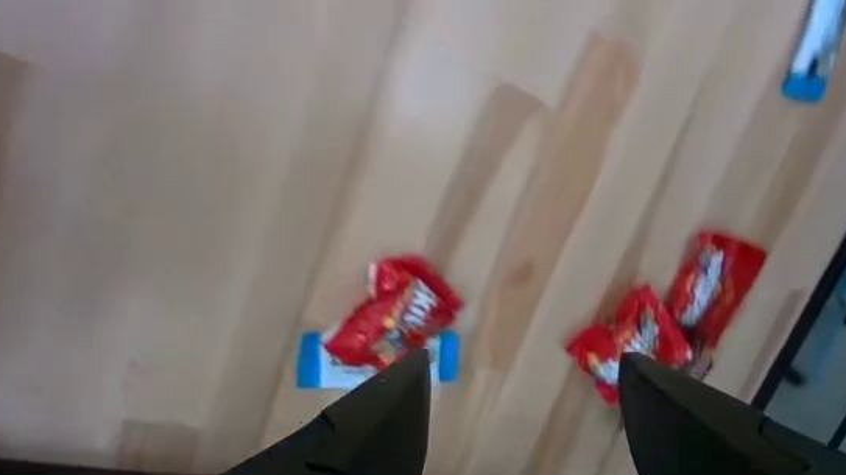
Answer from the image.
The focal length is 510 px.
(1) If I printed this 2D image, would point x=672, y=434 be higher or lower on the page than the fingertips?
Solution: lower
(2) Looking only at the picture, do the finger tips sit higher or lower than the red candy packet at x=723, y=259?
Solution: lower
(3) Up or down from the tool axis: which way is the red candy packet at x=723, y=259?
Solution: down
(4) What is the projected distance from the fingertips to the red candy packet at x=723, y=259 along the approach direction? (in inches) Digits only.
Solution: 9.6
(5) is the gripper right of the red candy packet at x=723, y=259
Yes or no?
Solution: no
